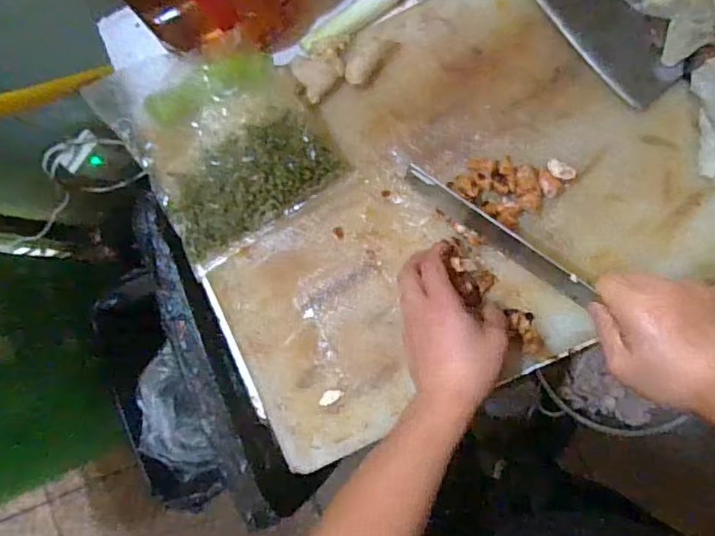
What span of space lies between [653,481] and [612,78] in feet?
2.21

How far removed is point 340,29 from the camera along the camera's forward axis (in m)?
0.53

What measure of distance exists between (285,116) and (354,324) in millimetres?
201

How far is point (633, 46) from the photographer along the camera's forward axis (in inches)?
19.21

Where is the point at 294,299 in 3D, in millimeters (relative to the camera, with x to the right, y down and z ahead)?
(-60, 30, 534)

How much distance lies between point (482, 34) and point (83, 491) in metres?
1.45

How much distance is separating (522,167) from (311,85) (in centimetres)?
21.3

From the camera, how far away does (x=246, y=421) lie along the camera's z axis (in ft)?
1.82

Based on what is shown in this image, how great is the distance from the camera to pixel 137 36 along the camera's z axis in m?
0.59

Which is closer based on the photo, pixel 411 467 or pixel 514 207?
pixel 411 467

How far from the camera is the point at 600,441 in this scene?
89.7 cm

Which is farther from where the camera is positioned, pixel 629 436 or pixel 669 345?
pixel 629 436

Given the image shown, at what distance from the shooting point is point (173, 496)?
905 mm

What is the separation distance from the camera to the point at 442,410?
40.7 cm

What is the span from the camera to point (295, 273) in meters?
0.53

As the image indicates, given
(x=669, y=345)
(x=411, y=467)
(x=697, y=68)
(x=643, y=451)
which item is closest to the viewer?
(x=669, y=345)

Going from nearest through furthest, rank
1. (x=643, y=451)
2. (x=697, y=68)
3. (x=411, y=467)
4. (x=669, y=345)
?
(x=669, y=345) < (x=411, y=467) < (x=697, y=68) < (x=643, y=451)

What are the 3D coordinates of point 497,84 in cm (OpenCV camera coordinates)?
(13.5, -17.6, 52.1)

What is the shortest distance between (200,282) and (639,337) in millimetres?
395

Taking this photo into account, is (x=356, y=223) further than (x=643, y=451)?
No

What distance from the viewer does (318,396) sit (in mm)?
525

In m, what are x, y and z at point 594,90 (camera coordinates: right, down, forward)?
(0.222, -0.166, 0.501)

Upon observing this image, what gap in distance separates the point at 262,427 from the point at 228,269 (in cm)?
16.0
